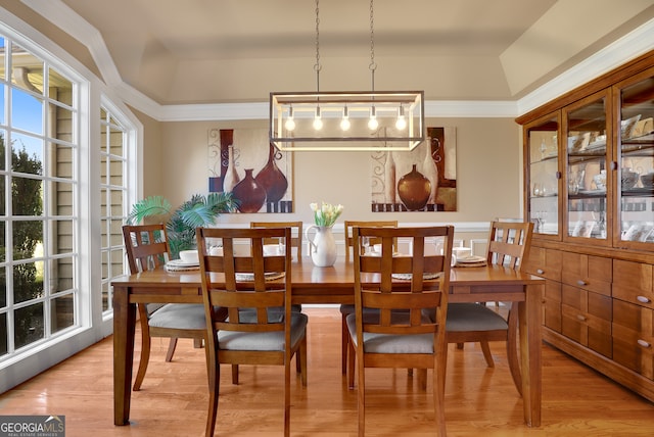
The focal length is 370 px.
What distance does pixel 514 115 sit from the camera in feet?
13.3

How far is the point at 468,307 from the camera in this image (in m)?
2.19

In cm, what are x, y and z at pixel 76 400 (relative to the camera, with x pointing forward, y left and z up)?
(209, 140, -102)

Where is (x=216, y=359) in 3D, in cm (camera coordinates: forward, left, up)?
(173, 51, -66)

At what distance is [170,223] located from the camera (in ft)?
12.4

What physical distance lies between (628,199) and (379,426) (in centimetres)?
196

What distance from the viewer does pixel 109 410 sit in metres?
1.99

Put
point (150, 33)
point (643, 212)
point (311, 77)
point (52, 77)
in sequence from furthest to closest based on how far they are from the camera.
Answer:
point (311, 77)
point (150, 33)
point (52, 77)
point (643, 212)

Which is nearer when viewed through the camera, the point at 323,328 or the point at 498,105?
the point at 323,328

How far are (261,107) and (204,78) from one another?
629 mm

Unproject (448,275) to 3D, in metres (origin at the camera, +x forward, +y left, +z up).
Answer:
(1.60, -0.52, -0.24)

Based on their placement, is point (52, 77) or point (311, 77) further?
point (311, 77)

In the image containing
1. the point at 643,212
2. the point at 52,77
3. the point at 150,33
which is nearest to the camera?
the point at 643,212

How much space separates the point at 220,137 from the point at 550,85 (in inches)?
131

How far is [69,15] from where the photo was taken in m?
2.56

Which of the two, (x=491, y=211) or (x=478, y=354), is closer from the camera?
(x=478, y=354)

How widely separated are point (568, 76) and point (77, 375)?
4341 mm

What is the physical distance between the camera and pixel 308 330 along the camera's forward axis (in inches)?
129

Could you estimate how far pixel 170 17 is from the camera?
116 inches

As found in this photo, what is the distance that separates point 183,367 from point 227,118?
264cm

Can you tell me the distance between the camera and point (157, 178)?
13.4 ft

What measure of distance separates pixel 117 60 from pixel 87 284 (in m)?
1.84

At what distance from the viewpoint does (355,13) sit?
288cm
